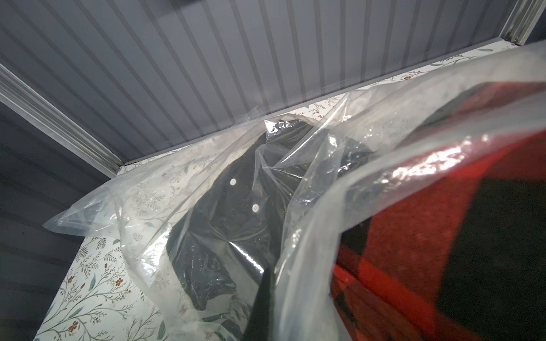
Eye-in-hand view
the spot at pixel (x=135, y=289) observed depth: 36 cm
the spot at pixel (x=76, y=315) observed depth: 36 cm
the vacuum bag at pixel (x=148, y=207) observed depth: 43 cm
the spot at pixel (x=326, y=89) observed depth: 54 cm
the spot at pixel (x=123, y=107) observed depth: 50 cm
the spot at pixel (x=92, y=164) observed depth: 56 cm
